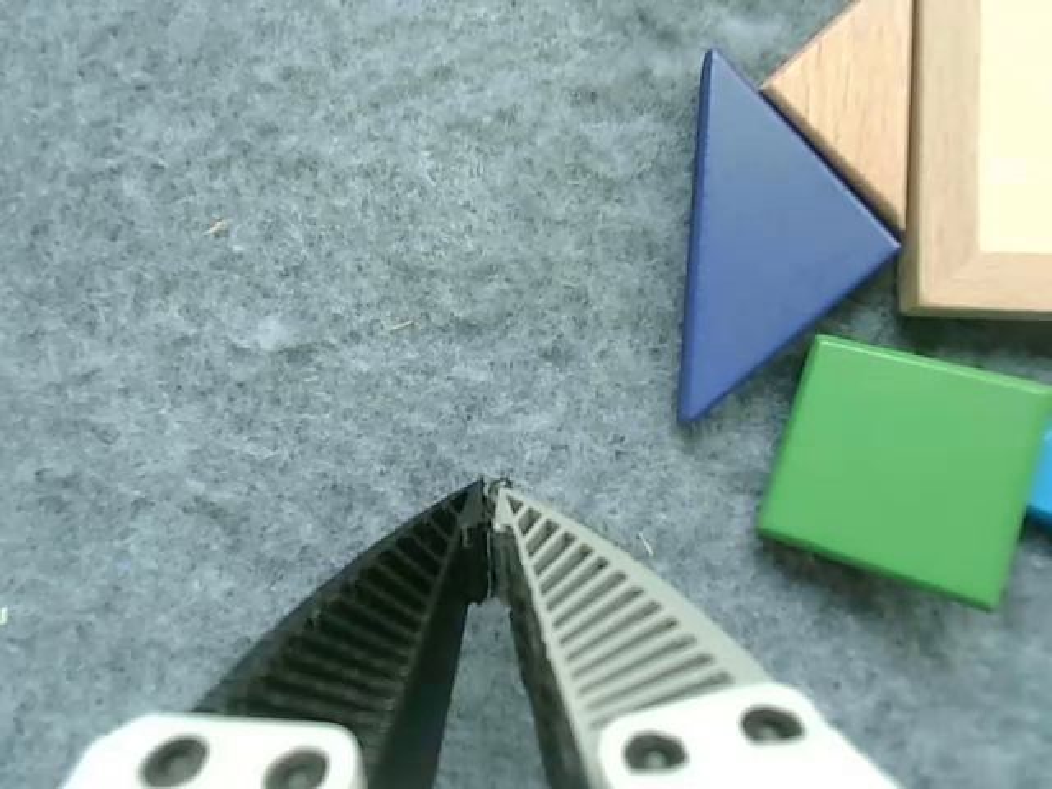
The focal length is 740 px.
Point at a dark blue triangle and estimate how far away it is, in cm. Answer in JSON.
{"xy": [765, 249], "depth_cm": 12.4}
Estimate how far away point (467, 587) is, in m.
0.116
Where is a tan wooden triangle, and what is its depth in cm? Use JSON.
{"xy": [855, 97], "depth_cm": 12.4}
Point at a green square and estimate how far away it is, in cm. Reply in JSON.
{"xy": [906, 467], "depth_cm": 11.5}
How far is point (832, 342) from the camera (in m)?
0.123
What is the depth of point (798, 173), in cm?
12.4
